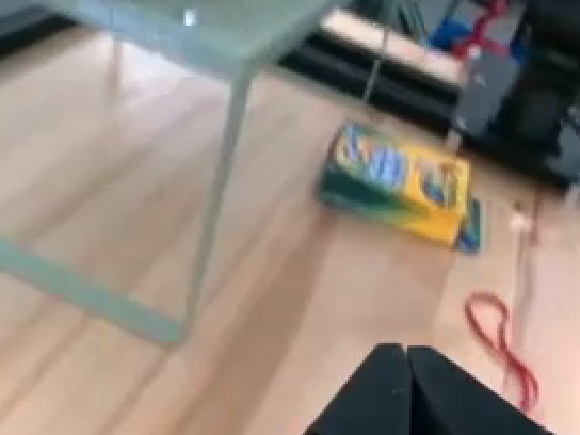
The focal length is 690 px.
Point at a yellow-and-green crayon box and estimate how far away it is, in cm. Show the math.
Location: (393, 180)
Endpoints: (327, 159), (468, 206)
Span in pixels = √((468 - 327)² + (206 - 159)²) = 149 px
Real span ≈ 10.0 cm
Depth = focal length · real span / span in pixels = 690 · 10.0 / 149 = 46.3 cm
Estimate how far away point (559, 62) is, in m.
0.530
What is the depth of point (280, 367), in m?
0.342
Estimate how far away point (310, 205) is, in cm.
45.4
